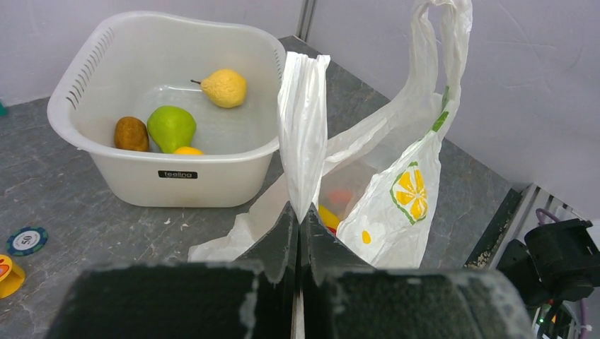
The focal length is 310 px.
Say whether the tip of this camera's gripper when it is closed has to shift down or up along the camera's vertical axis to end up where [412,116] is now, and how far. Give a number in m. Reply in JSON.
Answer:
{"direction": "up", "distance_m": 0.065}

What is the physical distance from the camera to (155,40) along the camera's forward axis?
1.770 feet

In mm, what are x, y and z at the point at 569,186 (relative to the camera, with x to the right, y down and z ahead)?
(556, 32, 637)

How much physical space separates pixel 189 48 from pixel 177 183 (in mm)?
314

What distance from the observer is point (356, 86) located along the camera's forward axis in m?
0.79

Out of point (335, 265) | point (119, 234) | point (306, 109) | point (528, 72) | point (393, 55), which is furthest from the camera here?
point (393, 55)

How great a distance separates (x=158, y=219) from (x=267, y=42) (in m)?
0.35

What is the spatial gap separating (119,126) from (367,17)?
62.6cm

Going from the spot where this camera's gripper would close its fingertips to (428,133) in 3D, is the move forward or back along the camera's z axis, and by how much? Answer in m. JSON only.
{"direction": "forward", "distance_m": 0.116}

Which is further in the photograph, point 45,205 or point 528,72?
point 528,72

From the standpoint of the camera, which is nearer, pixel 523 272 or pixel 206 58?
pixel 523 272

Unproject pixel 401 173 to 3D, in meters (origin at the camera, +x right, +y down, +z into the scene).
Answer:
(0.088, 0.002, 0.281)

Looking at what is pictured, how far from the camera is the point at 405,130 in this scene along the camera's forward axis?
0.28 m

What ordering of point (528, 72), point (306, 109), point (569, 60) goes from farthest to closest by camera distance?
point (528, 72) → point (569, 60) → point (306, 109)

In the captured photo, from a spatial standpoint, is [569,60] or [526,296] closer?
[526,296]

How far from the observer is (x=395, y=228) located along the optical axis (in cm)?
29.1

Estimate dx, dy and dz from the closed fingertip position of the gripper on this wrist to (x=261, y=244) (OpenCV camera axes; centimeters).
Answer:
(-1.1, 0.4, -5.6)

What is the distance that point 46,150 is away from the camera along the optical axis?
0.47 metres

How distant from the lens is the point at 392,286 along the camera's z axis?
32 mm

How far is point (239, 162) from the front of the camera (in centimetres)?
35.5

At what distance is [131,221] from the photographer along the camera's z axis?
0.43 m

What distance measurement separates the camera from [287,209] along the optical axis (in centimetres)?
12.9

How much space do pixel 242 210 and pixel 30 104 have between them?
418 mm

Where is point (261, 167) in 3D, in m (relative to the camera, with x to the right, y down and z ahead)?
(-0.057, -0.005, 0.403)

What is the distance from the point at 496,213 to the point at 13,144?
844 mm

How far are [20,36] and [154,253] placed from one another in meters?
0.40

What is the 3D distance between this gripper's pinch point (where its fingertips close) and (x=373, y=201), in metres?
0.14
